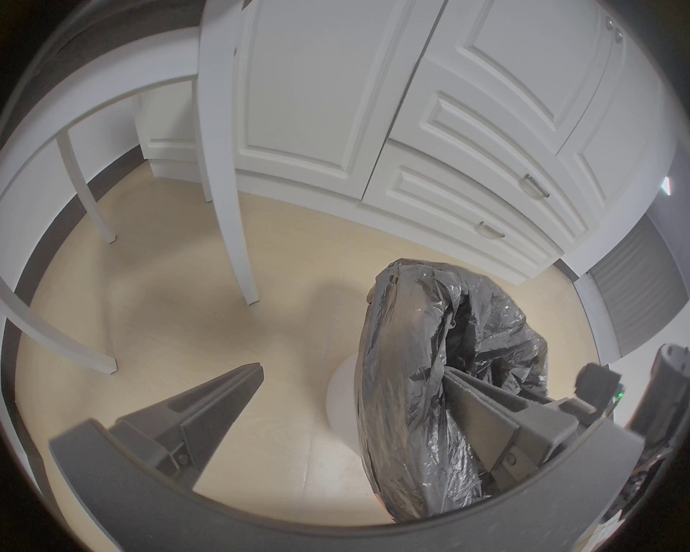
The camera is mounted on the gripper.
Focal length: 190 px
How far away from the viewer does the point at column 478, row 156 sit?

315 millimeters

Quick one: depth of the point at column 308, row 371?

306 millimeters

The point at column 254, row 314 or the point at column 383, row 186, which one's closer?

the point at column 254, row 314

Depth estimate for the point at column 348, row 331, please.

368 millimeters

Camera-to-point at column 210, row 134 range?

103 millimeters

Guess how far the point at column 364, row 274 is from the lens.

459 millimeters

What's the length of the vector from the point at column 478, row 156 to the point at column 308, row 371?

570 millimeters

